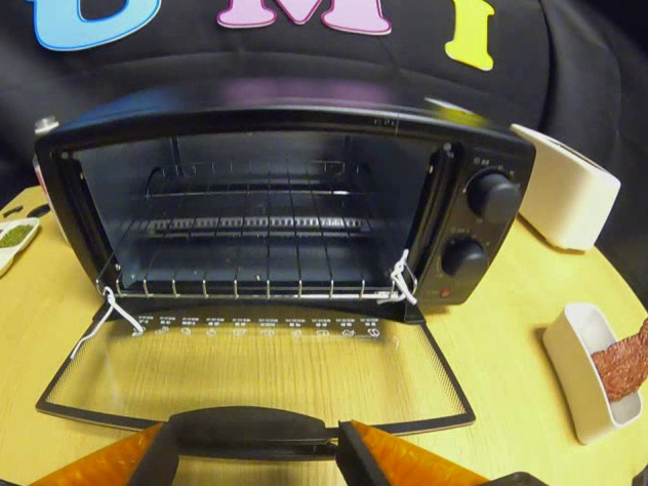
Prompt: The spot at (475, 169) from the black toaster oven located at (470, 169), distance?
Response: Around 0.4 cm.

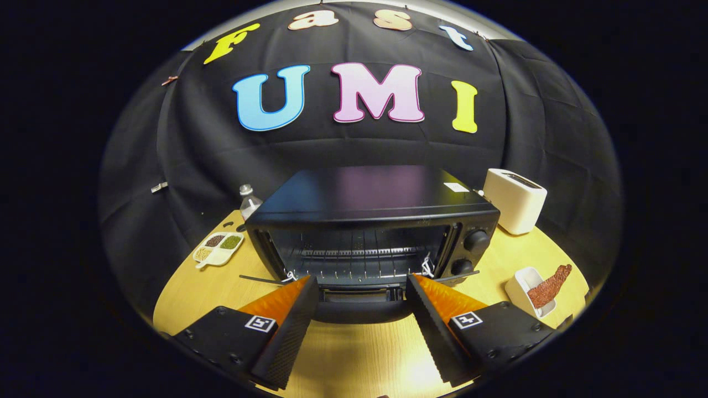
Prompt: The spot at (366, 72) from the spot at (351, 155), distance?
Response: Around 39.9 cm.

